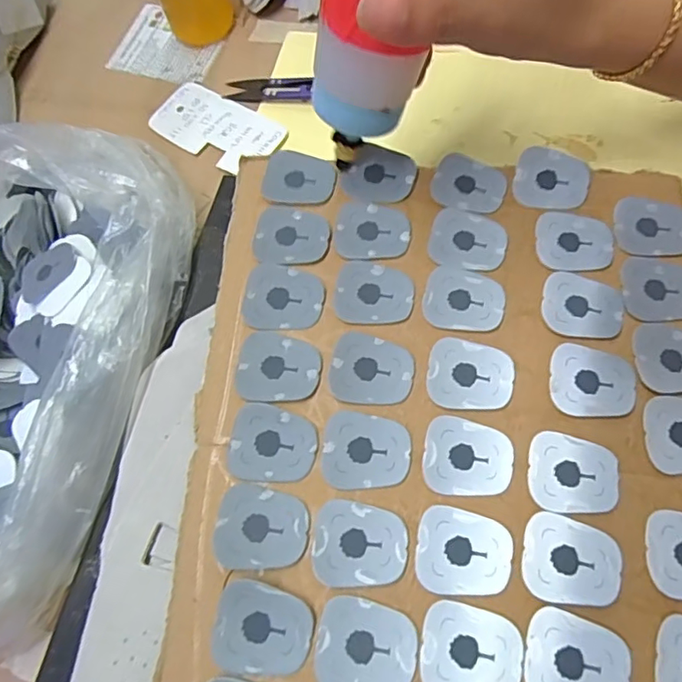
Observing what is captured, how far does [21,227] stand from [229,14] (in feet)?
0.774

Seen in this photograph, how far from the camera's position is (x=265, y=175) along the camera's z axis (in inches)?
11.56

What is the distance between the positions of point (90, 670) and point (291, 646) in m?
0.085

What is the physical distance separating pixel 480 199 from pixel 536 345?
3.41 inches

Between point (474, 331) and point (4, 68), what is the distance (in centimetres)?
42.1

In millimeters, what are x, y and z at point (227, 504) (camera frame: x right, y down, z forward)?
(-49, 71, 232)

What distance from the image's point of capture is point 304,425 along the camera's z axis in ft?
0.798

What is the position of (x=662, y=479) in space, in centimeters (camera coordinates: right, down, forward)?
(14.2, 6.1, 23.7)

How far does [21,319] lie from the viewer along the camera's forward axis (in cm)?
31.1

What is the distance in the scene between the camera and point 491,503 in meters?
0.232

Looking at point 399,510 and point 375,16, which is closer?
point 375,16

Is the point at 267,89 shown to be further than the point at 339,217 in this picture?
Yes

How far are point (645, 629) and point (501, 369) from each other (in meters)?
0.117

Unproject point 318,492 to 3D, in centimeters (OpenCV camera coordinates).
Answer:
(-1.0, 6.6, 23.3)

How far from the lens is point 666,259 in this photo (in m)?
0.274

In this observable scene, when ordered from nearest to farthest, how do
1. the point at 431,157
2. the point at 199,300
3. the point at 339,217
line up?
1. the point at 339,217
2. the point at 199,300
3. the point at 431,157

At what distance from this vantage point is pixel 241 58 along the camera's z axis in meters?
0.412

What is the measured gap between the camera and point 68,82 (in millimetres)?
431

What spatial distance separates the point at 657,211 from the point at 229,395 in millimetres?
242

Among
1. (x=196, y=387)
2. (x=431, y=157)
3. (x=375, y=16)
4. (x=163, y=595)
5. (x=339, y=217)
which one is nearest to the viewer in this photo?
(x=375, y=16)

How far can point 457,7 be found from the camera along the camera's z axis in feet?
0.652

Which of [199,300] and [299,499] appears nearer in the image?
[299,499]

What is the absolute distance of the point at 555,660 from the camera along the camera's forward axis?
0.209 metres
